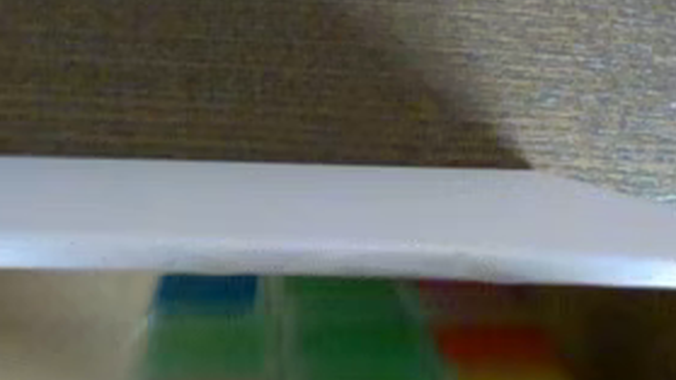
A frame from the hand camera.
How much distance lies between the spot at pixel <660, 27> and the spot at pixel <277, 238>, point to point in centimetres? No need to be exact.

13

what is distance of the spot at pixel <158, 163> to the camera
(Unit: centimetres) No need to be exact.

15

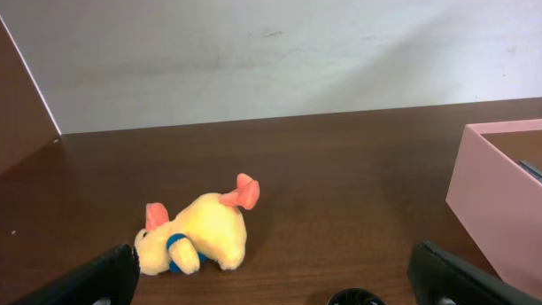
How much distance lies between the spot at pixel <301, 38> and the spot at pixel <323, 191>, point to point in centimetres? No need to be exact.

31

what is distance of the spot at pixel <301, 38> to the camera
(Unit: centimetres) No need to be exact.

55

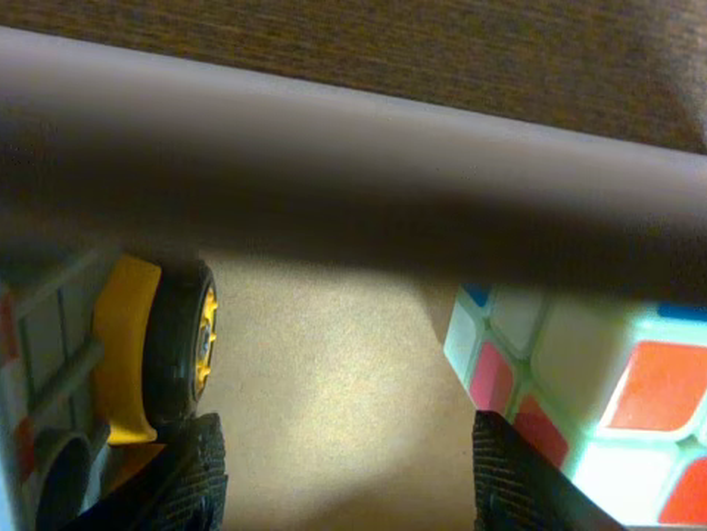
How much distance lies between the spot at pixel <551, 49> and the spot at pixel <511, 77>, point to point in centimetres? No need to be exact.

1

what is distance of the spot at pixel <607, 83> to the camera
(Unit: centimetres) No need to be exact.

11

